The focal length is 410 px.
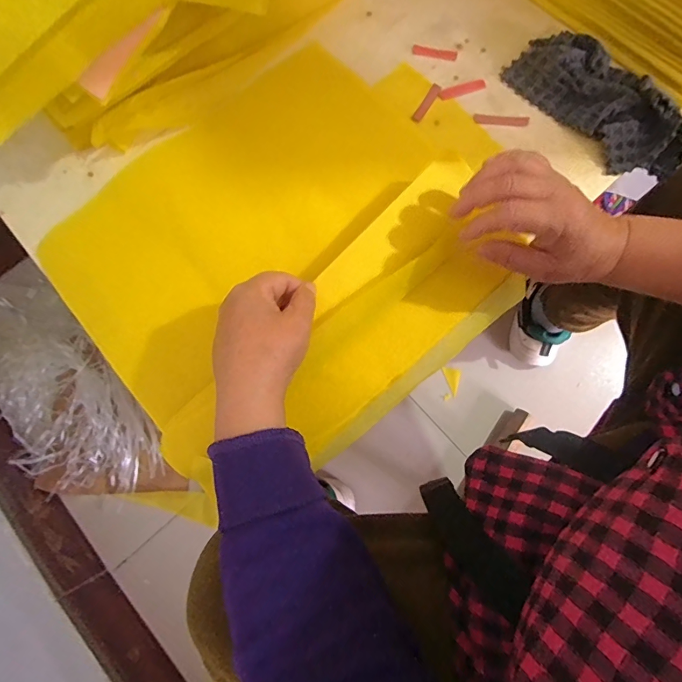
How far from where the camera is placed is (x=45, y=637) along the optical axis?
54.8 centimetres

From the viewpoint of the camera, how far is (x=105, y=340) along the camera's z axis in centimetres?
36.6

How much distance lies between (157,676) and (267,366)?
2.244 feet

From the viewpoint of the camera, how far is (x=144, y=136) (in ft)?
1.373

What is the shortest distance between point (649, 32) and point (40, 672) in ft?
3.280

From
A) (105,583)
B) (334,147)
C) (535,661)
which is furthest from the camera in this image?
(105,583)

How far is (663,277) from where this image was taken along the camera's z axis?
30.6cm

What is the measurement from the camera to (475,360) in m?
0.787

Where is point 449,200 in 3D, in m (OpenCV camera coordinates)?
(0.097, -0.125, 0.364)

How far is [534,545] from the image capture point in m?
0.279

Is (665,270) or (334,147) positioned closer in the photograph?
(665,270)

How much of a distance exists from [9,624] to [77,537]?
0.654ft

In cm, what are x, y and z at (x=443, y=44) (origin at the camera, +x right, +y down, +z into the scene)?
(11.1, -31.8, 43.9)

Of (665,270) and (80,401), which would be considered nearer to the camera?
(665,270)

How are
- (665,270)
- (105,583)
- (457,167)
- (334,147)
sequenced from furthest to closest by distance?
(105,583) → (334,147) → (457,167) → (665,270)

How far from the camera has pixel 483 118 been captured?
41.6cm

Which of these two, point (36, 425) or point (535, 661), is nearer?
point (535, 661)

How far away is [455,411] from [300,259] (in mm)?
507

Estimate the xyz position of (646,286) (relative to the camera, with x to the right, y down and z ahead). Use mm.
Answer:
(236, -42, 316)

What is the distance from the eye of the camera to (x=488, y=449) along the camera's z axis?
1.086 feet

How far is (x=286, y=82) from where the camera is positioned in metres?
0.433

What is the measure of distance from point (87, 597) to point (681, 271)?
34.22 inches

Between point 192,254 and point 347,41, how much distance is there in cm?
29.2
